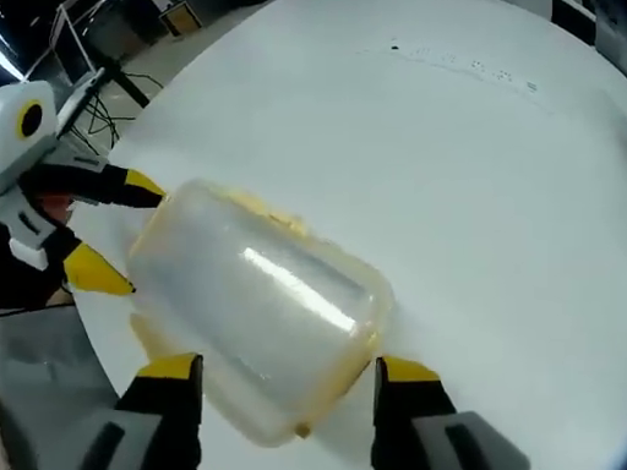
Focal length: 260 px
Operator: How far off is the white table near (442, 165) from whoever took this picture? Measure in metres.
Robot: It's about 0.206 metres away.
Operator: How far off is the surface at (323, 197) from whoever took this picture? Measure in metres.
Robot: It's about 0.224 metres away.
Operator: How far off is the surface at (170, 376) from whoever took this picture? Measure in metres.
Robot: It's about 0.074 metres away.
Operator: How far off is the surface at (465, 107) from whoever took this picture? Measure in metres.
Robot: It's about 0.225 metres away.
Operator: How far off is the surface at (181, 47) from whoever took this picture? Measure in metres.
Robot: It's about 2.733 metres away.
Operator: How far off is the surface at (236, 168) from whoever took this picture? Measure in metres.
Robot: It's about 0.268 metres away.
